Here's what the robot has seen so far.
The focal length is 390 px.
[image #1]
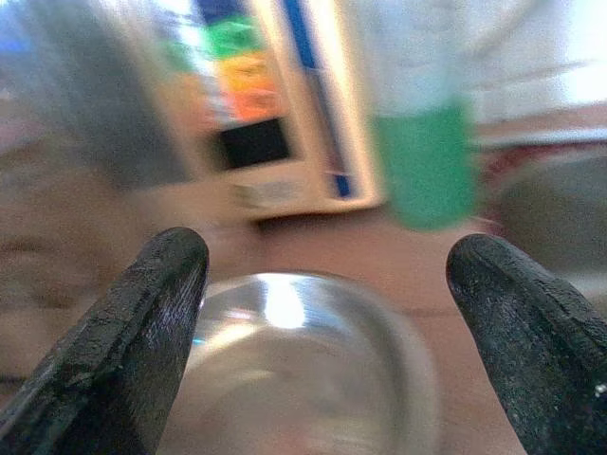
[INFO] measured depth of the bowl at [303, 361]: 19.8 cm.
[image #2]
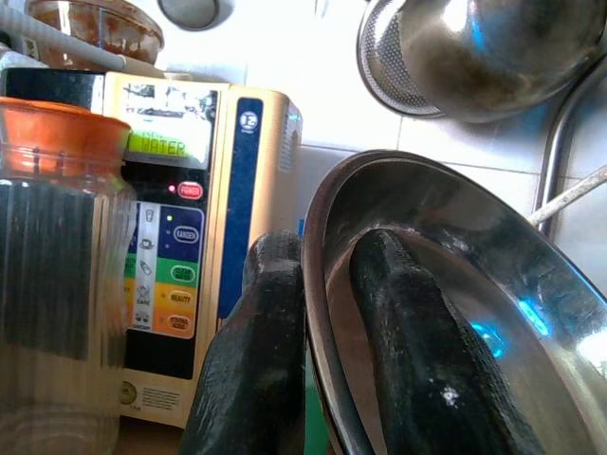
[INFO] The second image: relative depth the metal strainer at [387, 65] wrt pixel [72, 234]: 18.3 cm.
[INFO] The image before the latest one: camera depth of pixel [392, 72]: 21.6 cm.
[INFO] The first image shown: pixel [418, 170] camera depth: 24.2 cm.
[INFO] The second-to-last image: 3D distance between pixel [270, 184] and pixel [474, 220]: 14.4 cm.
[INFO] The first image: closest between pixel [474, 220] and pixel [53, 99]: Pixel [53, 99].
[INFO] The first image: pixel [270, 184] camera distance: 28.1 cm.
